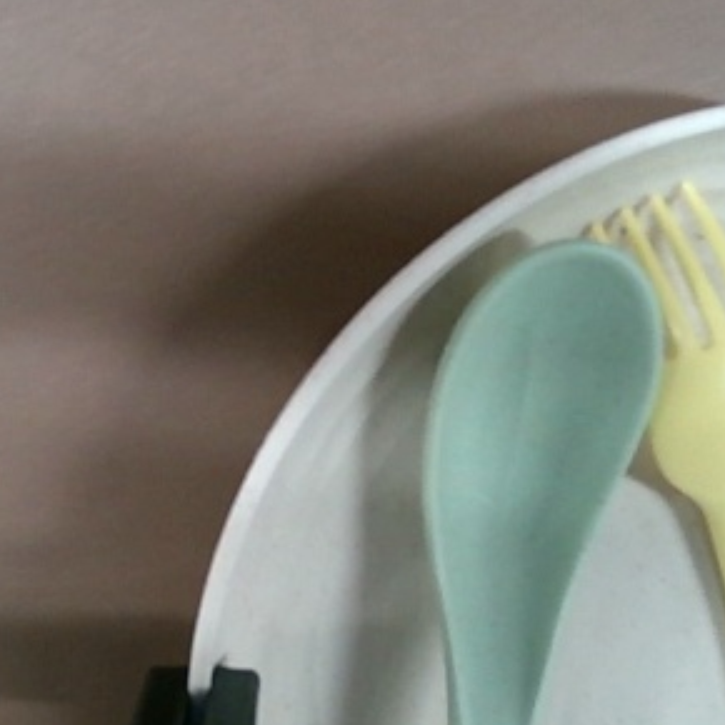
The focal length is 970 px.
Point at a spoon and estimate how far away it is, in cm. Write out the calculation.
Position in the image: (543, 388)
Edge pixels: (448, 693), (590, 243)
Apparent size = sqrt((590 - 448)**2 + (693 - 243)**2) = 472 px
Physical size ~ 7.7 cm
Depth = focal length * physical size / apparent size = 970 * 7.7 / 472 = 15.8 cm
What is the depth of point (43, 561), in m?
0.174
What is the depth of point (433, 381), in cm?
16.5
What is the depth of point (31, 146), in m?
0.155
